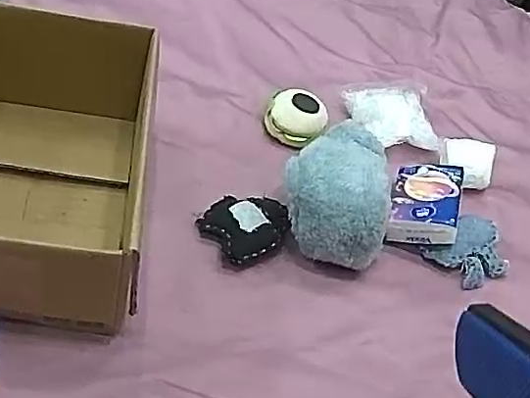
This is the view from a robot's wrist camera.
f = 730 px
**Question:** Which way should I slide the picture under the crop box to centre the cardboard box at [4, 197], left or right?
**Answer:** right

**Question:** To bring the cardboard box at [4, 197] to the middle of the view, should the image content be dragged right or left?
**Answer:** right

